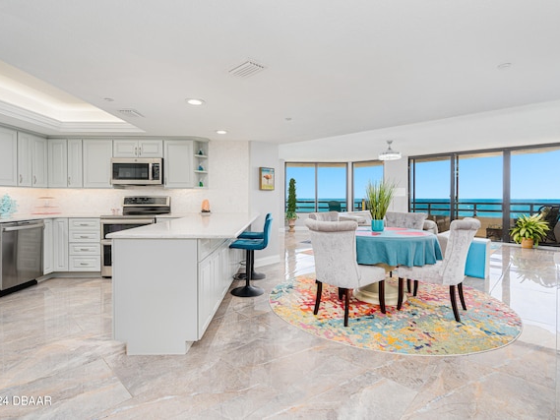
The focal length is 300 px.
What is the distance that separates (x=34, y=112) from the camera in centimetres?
410

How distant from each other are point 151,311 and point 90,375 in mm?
533

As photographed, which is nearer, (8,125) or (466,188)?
(8,125)

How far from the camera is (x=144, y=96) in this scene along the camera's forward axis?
3.02 m

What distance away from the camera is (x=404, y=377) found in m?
2.01

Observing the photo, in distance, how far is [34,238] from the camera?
4207 millimetres

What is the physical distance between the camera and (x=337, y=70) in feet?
7.77

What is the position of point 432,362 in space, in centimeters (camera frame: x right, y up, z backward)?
(111, -111, -218)

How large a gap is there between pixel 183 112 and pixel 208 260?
1882 millimetres

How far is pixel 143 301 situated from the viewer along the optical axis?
239 centimetres

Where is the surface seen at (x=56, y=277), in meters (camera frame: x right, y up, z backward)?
(-3.39, -1.03, -4.68)

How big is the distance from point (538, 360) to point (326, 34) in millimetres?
2728

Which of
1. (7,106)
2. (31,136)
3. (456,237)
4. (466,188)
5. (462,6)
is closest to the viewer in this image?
(462,6)

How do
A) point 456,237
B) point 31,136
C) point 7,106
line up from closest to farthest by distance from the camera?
1. point 456,237
2. point 7,106
3. point 31,136

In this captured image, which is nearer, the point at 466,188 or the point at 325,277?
the point at 325,277

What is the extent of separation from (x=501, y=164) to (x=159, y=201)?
7926mm

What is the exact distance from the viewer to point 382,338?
254cm

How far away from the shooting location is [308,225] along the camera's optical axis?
2978mm

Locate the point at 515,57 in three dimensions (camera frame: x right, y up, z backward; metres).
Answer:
(1.68, 1.09, -2.11)

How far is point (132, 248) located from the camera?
2373 mm

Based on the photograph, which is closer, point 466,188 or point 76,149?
point 76,149

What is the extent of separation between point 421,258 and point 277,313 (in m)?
1.57

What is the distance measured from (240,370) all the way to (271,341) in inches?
17.8
